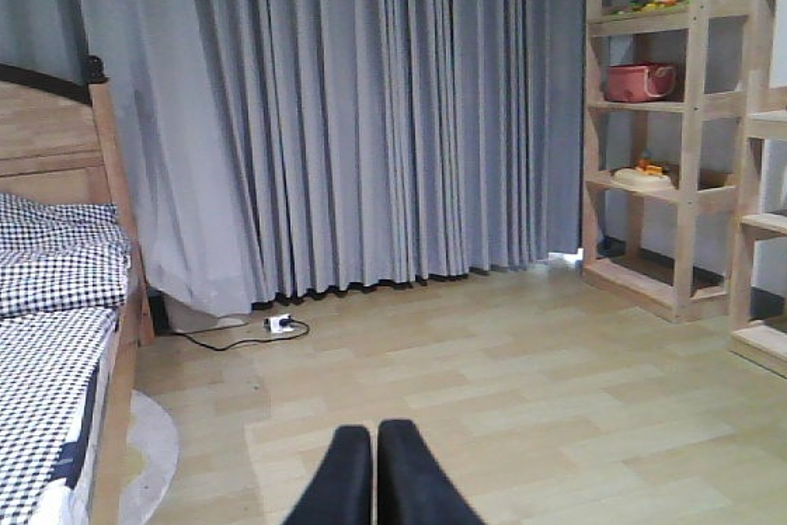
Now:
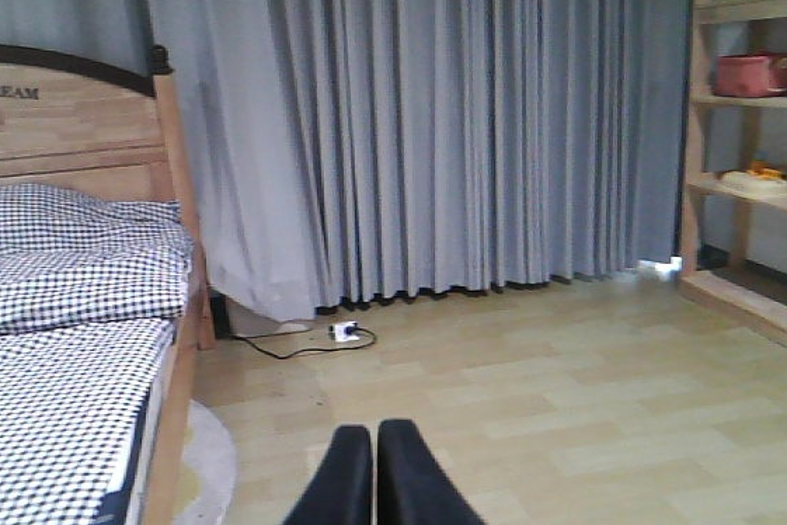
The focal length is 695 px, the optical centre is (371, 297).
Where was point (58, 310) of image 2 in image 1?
[6, 301]
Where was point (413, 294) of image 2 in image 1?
[343, 288]
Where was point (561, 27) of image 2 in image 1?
[471, 40]
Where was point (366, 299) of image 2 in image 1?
[300, 294]
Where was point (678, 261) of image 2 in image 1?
[581, 252]
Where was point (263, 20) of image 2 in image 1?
[193, 32]
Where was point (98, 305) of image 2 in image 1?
[45, 295]
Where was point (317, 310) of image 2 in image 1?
[253, 306]
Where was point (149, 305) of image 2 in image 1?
[93, 295]
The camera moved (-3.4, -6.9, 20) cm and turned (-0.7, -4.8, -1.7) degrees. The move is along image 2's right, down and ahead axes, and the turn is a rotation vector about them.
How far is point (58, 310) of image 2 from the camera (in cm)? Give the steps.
Same point in image 1: (6, 301)
Lens distortion: small
With the camera's turn undone = (6, 301) rotated by (0.7, 4.8, 1.7) degrees = (77, 283)
Shift in y = 283 − 310 = -27 px
Pixels from centre = 283 − 297 = -14 px
Depth = (focal length × move down − pixels from centre × move ahead) ÷ shift = (695 × (-6.9) − (-14) × 20) ÷ (-27) = (-4795.5 − (-280)) ÷ (-27) = -4515.5 ÷ (-27) = 167.2 cm
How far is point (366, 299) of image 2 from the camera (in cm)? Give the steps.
Same point in image 1: (300, 294)
Lens distortion: small
With the camera's turn undone = (300, 294) rotated by (0.7, 4.8, 1.7) degrees = (359, 284)
Shift in y = 284 − 299 = -15 px
Pixels from centre = 284 − 297 = -13 px
Depth = (focal length × move down − pixels from centre × move ahead) ÷ shift = (695 × (-6.9) − (-13) × 20) ÷ (-15) = (-4795.5 − (-260)) ÷ (-15) = -4535.5 ÷ (-15) = 302.4 cm
